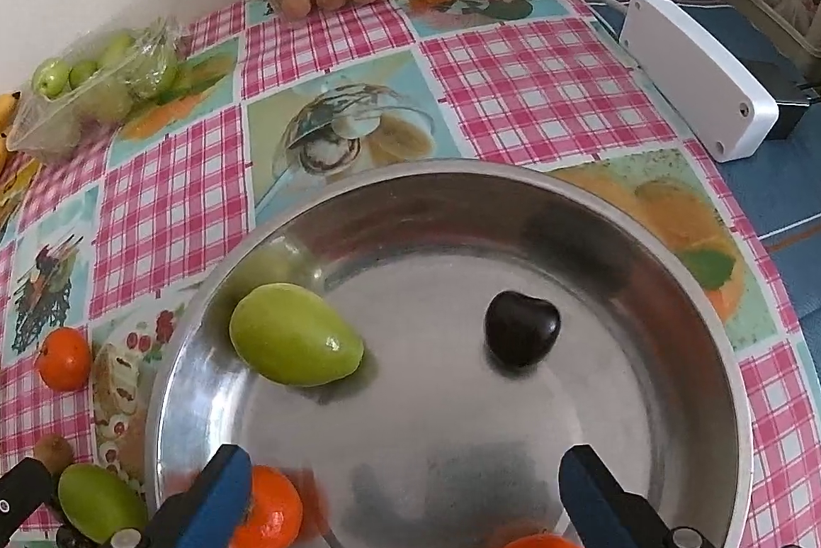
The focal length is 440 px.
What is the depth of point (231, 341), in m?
0.172
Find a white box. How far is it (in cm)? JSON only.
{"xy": [699, 80], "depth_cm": 17.4}
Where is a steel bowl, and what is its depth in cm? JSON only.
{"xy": [653, 243], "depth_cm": 14.8}
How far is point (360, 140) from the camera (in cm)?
22.8
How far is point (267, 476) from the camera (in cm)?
15.5
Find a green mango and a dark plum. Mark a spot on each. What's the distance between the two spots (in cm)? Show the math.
Green mango: at (295, 333), depth: about 16.1 cm
Dark plum: at (522, 328), depth: about 15.9 cm
Offset in the image plane: about 8.5 cm
Depth offset = 16.1 - 15.9 = 0.2 cm
Total distance = sqrt(offset in the image plane^2 + depth offset^2) = sqrt(8.5^2 + 0.2^2) = 8.5 cm
